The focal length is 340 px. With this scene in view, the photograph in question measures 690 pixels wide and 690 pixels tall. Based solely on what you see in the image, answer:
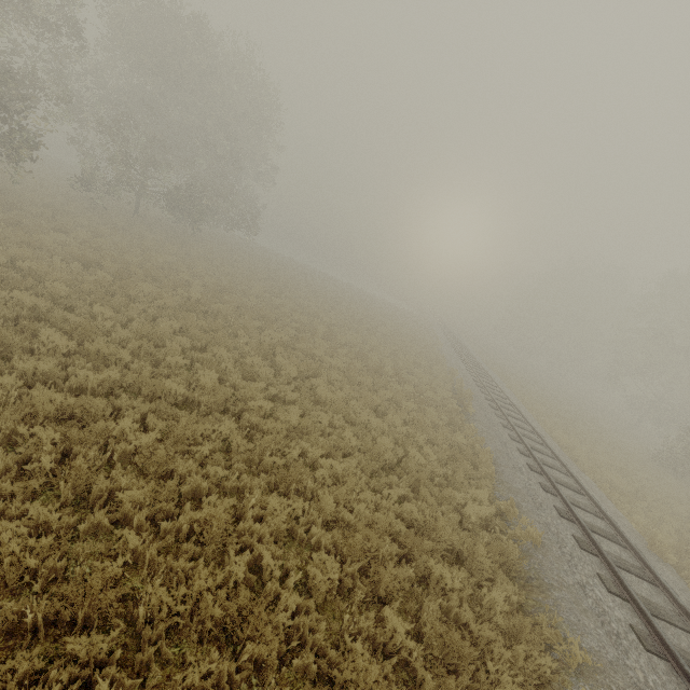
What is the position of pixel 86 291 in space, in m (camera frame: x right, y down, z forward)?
(-8.40, -1.74, 11.22)

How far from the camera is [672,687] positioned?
5.79 m

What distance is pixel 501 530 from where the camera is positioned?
29.1ft

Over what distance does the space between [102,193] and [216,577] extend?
28231 millimetres

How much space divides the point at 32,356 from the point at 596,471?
20764mm

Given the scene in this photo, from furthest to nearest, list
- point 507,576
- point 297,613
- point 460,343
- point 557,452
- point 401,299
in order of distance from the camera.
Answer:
1. point 401,299
2. point 460,343
3. point 557,452
4. point 507,576
5. point 297,613

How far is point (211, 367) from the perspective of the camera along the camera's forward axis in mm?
9969

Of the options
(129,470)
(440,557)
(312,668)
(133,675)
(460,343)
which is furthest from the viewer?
(460,343)

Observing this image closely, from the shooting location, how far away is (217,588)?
4.91 metres

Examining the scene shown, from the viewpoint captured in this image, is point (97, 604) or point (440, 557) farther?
point (440, 557)

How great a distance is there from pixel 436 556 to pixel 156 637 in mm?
4900

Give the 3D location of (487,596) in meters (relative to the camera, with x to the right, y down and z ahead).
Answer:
(2.55, 4.50, 6.17)

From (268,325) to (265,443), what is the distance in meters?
8.40

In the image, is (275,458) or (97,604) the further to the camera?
(275,458)

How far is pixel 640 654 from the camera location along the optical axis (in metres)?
6.20

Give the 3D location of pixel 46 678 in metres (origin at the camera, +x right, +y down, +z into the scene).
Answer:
(-2.89, 3.24, 3.35)

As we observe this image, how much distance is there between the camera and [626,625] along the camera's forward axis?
675 cm

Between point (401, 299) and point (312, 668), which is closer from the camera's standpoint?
point (312, 668)

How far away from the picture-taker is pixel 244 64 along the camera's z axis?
27.4 metres

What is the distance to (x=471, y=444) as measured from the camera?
12.9 meters

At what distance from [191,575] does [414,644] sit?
10.6ft

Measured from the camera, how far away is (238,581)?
4.76 metres

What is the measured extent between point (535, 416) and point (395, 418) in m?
14.6
